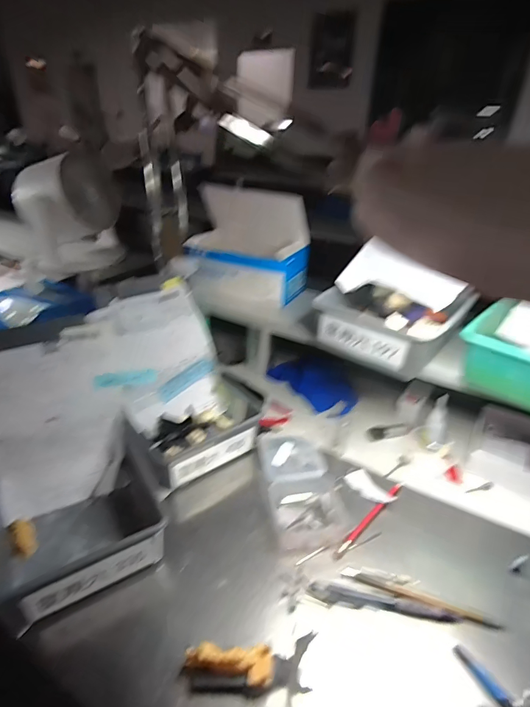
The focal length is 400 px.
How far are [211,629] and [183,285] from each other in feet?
1.453

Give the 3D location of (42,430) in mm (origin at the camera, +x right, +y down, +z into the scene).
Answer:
(-257, 89, 462)

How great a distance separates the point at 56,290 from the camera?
0.873 metres

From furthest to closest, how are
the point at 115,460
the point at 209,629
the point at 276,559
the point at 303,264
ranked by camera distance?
the point at 303,264 → the point at 115,460 → the point at 276,559 → the point at 209,629

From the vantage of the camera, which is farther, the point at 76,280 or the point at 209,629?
the point at 76,280

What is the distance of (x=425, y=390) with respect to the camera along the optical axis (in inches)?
25.51

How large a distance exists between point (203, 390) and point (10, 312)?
48.2 centimetres

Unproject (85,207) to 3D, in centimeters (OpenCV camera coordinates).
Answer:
(-36.2, -29.4, 80.7)

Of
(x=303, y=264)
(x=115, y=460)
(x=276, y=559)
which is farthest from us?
(x=303, y=264)

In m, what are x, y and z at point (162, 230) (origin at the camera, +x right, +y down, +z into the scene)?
(-0.176, -0.211, 0.687)

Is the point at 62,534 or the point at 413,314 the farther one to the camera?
the point at 413,314

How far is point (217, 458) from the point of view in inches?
20.54

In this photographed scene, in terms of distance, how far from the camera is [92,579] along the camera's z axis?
0.371 meters

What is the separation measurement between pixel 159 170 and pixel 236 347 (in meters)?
0.339

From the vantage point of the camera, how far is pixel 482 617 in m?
0.377

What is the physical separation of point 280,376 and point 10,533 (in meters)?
0.444

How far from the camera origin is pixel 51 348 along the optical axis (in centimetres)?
45.1

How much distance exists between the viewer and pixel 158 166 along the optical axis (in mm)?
638

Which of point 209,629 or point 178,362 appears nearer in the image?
point 209,629

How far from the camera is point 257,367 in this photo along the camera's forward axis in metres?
0.730

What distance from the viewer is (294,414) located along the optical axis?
0.637 meters

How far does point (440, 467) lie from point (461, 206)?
1.289 feet

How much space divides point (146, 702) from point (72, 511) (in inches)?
8.70
